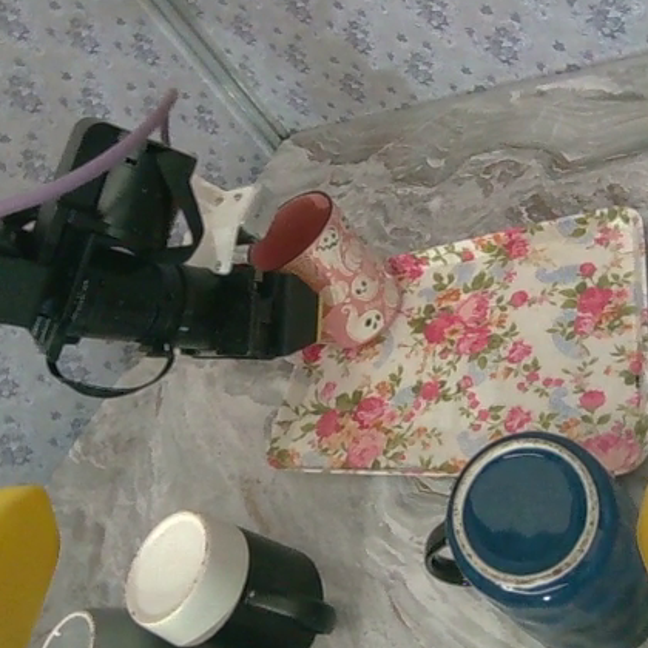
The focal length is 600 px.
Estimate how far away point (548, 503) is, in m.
0.272
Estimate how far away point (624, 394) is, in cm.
37.1
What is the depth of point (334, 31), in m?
0.762
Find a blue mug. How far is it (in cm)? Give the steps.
Position in the image: (536, 529)
Endpoints: (515, 619), (606, 472)
Size in the image = √((606 - 515)² + (619 - 472)²) = 173 px
Physical size ≈ 7.6 cm
Distance from the camera = focal length × physical size / size in the image = 600 × 7.6 / 173 = 26.4 cm
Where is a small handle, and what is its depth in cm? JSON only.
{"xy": [440, 567], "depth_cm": 33.7}
